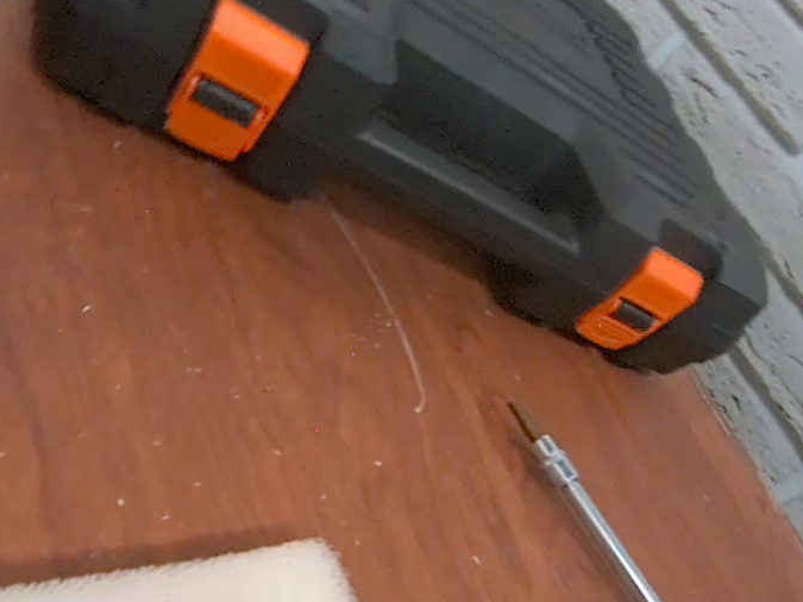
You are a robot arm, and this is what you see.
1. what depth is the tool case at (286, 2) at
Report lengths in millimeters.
287 millimeters
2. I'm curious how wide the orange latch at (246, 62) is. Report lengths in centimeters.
3.5 centimeters
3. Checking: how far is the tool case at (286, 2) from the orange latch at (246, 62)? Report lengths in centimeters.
2.4 centimeters
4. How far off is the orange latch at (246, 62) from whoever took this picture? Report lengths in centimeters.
28.8 centimeters
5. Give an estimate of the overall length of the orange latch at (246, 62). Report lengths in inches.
2.1 inches
